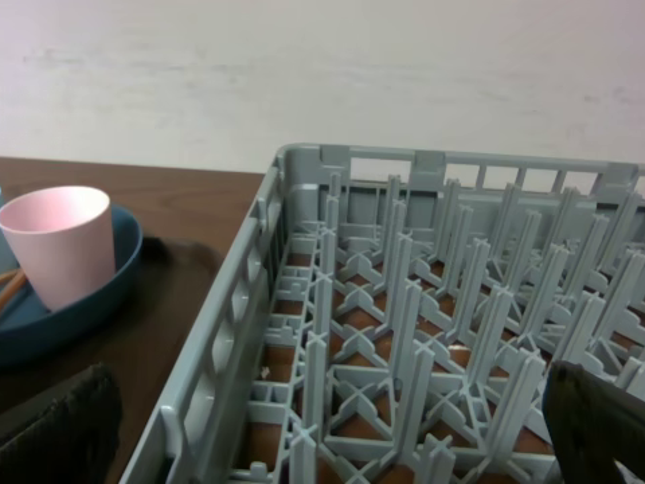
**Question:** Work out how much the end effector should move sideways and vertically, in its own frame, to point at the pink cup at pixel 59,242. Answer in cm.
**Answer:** Move 18.0 cm to the left and 5.3 cm down.

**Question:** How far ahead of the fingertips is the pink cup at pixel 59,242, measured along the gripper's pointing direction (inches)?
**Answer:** 7.7 in forward.

